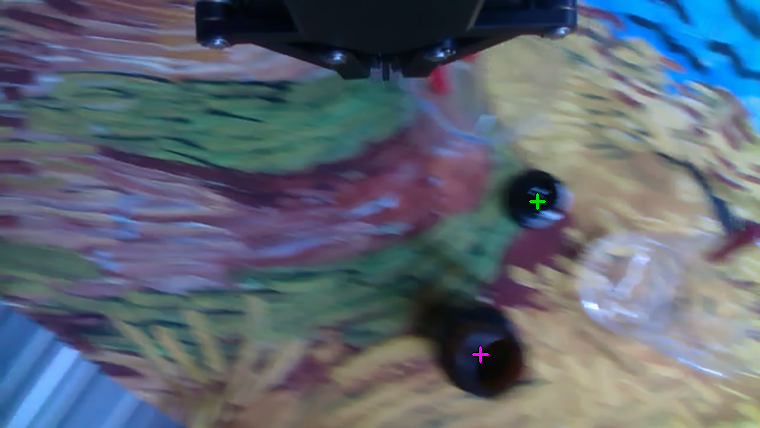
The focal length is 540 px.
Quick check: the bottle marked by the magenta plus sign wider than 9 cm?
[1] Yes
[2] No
2
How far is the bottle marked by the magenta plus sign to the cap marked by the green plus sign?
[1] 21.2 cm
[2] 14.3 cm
2
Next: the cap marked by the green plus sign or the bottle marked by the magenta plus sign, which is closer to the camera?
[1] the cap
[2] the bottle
2
